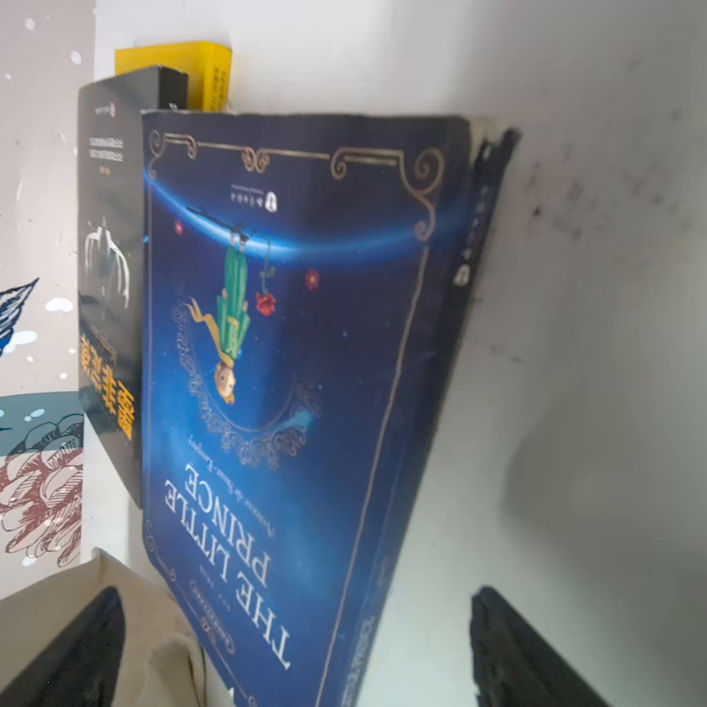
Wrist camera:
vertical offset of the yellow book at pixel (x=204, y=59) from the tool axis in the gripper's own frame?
11.4 cm up
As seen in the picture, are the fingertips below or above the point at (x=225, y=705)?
Above
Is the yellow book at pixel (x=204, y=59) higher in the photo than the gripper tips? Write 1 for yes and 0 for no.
1
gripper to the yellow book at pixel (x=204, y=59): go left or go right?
Left
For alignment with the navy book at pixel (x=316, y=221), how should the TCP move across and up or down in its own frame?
0.4 cm right; 6.7 cm up
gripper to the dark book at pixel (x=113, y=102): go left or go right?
Left
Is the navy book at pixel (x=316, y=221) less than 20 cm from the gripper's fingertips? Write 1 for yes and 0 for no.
1
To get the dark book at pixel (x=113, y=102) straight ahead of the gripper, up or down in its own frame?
Up
